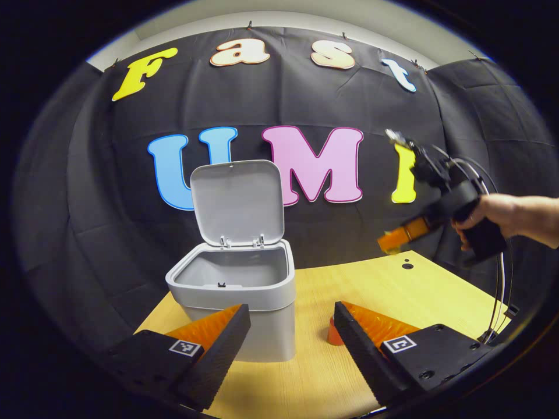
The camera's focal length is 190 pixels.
distance camera to the table at 430,291	17.8 inches
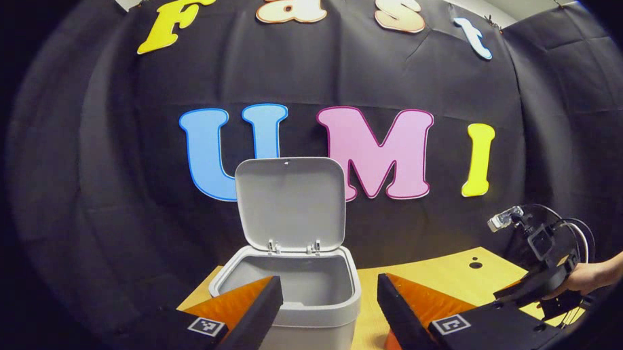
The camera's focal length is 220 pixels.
distance camera to point 290,31	20.4 inches
